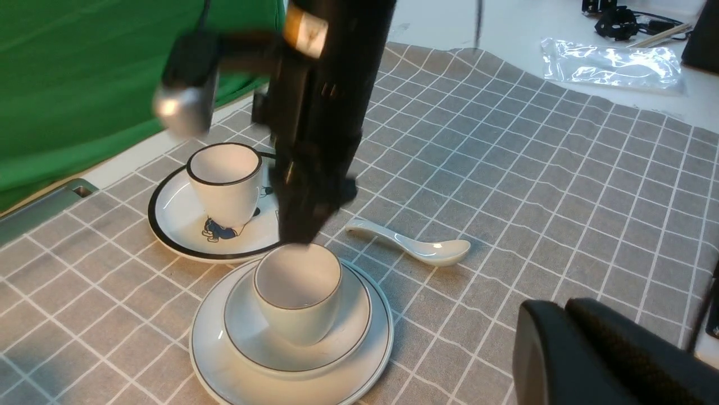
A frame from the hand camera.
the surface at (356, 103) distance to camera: 29 centimeters
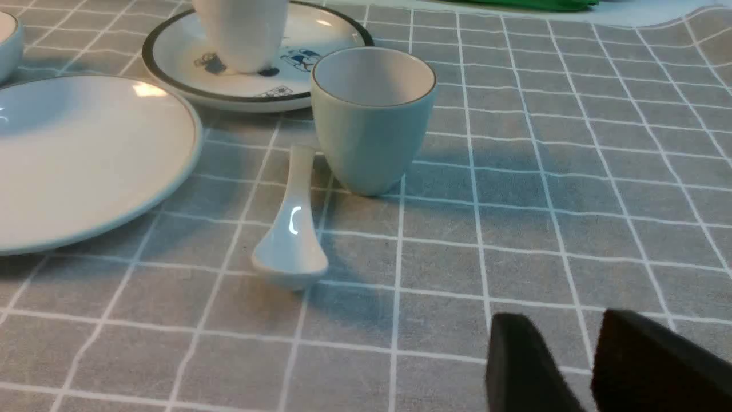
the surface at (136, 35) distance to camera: 48 centimeters
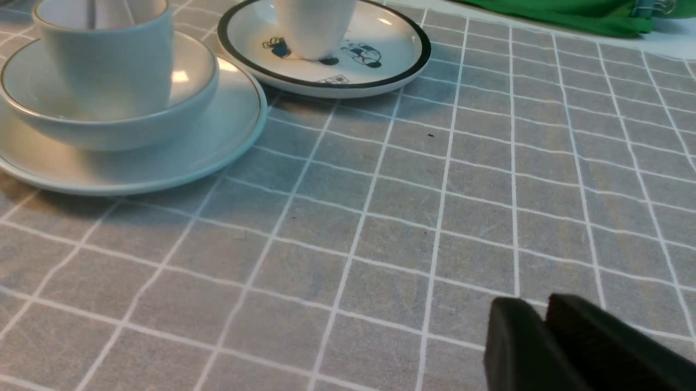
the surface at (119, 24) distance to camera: 31 centimeters
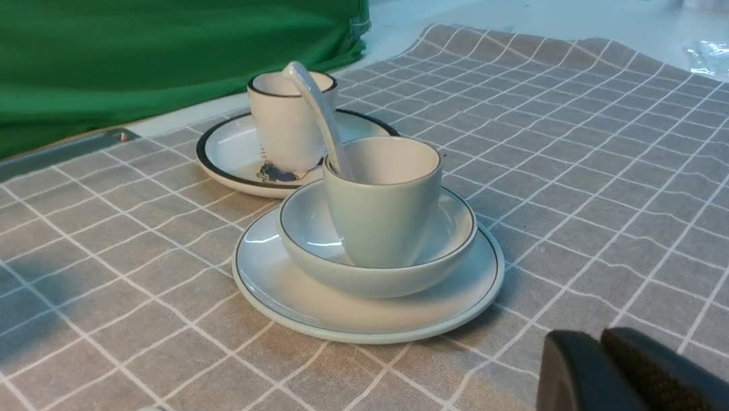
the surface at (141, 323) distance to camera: 37 centimeters
